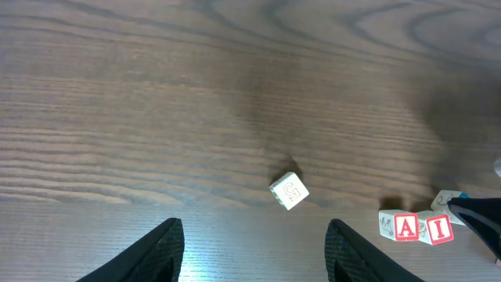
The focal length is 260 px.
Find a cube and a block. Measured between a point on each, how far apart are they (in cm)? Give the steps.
Cube: at (435, 228), depth ≈ 29.2 cm
Block: at (290, 191), depth ≈ 27.9 cm
Offset across the image ≈ 17.8 cm
Depth offset = 29.2 − 27.9 = 1.3 cm
Total distance = √(offset across the image² + depth offset²) = √(17.8² + 1.3²) = 17.8 cm
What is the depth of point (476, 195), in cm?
33.6
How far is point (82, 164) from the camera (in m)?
0.288
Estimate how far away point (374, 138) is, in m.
0.330
